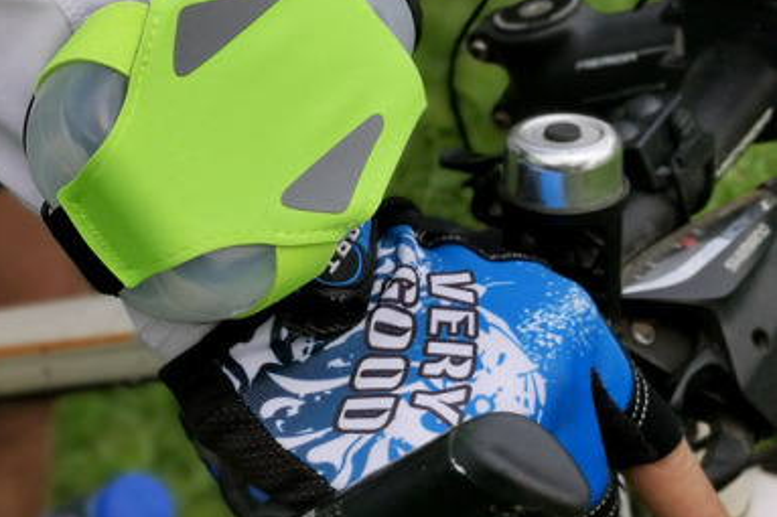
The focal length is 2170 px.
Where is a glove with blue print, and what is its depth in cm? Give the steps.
Position in the image: (418, 394)
Edges: (179, 357), (678, 442)
Apparent size = sqrt((678 - 179)^2 + (442 - 357)^2) = 506 px
Actual size ≈ 13.0 cm
Distance = focal length * actual size / apparent size = 2170 * 13.0 / 506 = 55.8 cm
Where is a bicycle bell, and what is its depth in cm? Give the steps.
Position in the image: (567, 197)
Edges: (544, 116), (603, 307)
Apparent size = sqrt((603 - 544)^2 + (307 - 116)^2) = 200 px
Actual size ≈ 5.3 cm
Distance = focal length * actual size / apparent size = 2170 * 5.3 / 200 = 57.5 cm
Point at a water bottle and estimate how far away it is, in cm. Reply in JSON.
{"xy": [94, 118], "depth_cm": 53.2}
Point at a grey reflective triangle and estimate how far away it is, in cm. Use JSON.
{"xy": [218, 25], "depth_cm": 53.9}
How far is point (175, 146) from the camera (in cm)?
52.9
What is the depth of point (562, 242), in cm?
59.3
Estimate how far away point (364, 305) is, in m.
0.56
